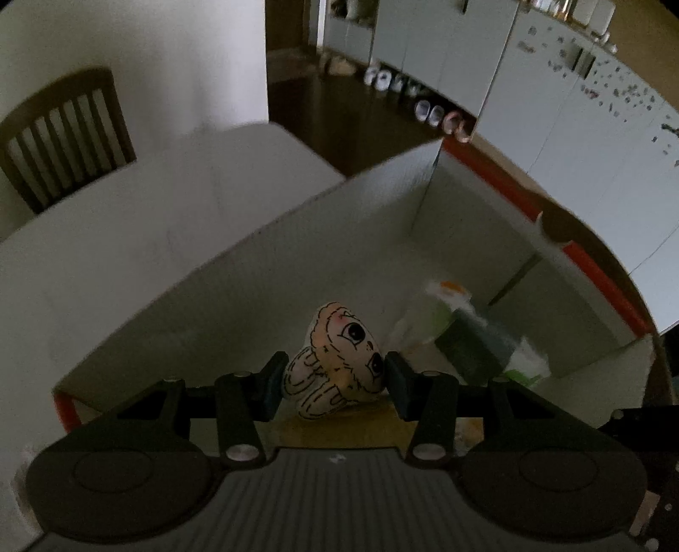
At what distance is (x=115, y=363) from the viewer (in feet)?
0.38

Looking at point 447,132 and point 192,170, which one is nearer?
point 192,170

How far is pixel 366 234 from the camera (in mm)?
224

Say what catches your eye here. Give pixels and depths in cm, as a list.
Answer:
- box (297,221): 15.6 cm

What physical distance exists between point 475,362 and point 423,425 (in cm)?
12.2

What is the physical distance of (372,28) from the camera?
169.4cm

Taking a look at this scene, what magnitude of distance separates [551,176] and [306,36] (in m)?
2.30

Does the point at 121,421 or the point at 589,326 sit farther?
the point at 589,326

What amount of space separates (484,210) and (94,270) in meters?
0.34

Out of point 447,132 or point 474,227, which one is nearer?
point 474,227

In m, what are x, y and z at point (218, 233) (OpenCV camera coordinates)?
(-0.107, -0.045, 0.272)

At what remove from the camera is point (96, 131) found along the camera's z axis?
0.65m

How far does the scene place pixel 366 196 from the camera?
0.611 feet

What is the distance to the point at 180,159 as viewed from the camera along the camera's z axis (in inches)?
12.69

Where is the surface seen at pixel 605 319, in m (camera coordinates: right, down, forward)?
(0.180, 0.025, 0.154)

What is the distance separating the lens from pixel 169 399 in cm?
8.1

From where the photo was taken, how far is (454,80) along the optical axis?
1.48 metres

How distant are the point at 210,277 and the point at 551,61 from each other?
66.12 inches
